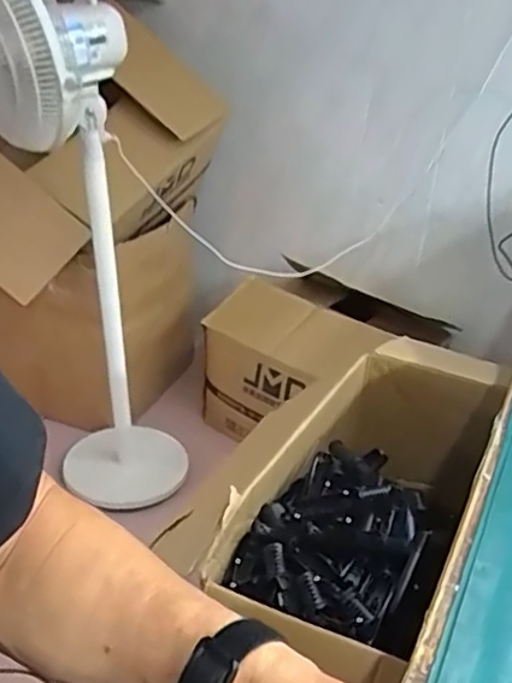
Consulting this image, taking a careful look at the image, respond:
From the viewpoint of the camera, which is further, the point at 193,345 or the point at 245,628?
the point at 193,345

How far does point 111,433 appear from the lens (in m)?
1.719

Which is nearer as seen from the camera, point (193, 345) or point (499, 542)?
point (499, 542)

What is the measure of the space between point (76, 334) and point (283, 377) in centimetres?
50.8

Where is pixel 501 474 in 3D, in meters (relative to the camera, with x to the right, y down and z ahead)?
(0.204, 0.111, 0.552)

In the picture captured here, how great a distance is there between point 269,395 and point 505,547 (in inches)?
46.11

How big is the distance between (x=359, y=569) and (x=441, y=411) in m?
0.328

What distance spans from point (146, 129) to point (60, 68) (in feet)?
1.761

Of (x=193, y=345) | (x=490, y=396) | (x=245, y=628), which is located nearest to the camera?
(x=245, y=628)

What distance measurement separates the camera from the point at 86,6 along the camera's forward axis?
1214mm

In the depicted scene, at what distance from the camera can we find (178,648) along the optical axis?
34.7 centimetres

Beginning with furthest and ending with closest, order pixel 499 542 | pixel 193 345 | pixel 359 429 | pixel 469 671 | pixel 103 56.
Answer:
pixel 193 345 → pixel 103 56 → pixel 359 429 → pixel 499 542 → pixel 469 671

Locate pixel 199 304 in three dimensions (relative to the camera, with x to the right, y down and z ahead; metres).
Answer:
(-0.149, -0.093, 1.869)

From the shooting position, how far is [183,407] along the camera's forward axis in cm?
190.8

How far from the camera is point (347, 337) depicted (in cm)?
152.3

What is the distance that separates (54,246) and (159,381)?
516mm

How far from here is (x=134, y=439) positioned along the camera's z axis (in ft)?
5.726

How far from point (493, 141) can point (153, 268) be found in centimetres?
89.8

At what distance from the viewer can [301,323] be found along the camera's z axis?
5.323 ft

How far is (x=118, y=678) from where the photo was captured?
1.181ft

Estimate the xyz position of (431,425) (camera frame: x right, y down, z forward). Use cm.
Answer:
(25.5, 12.4, 97.6)

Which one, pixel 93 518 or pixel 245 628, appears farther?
pixel 93 518

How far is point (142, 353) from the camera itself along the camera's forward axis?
1.961 m
